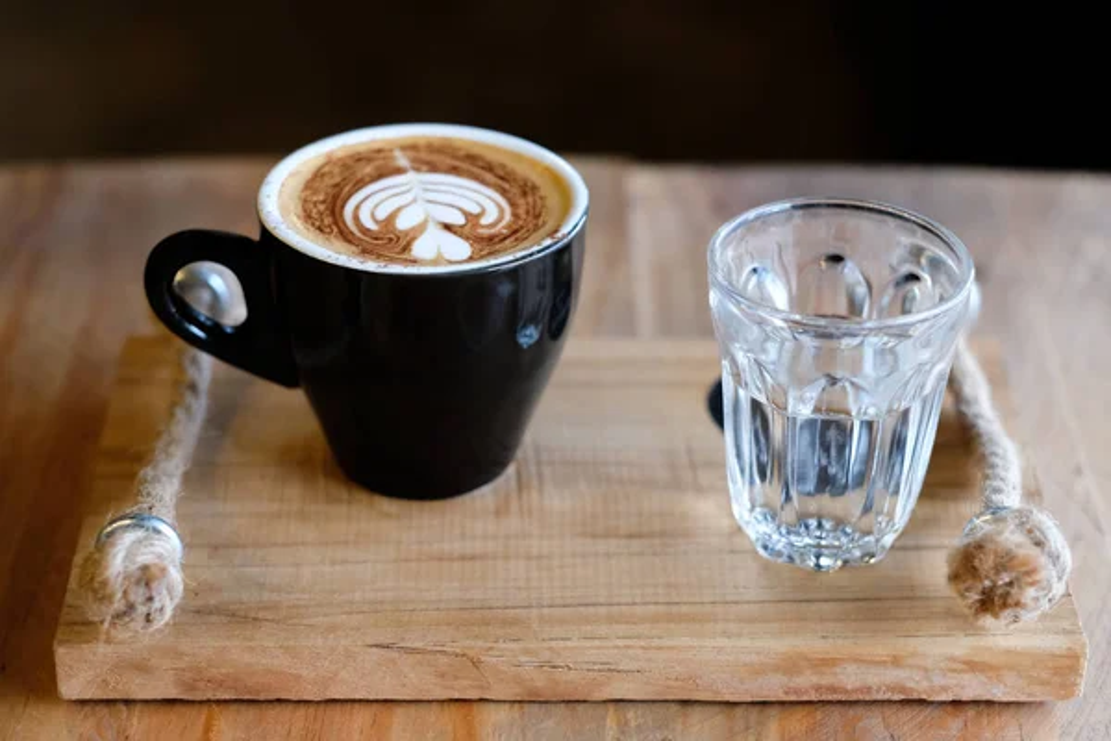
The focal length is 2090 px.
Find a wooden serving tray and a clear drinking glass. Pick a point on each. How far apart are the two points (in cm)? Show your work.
Wooden serving tray: pixel (530, 560), depth ≈ 55.8 cm
Clear drinking glass: pixel (832, 369), depth ≈ 53.4 cm
Gap across the image ≈ 9.3 cm
Depth gap = 55.8 − 53.4 = 2.4 cm
Distance = √(gap across the image² + depth gap²) = √(9.3² + 2.4²) = 9.6 cm
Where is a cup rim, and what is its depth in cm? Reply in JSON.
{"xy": [430, 130], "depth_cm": 59.9}
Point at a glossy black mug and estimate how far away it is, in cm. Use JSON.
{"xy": [393, 332], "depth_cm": 53.6}
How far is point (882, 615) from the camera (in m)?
0.538
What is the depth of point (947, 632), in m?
0.532
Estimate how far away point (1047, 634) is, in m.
0.530
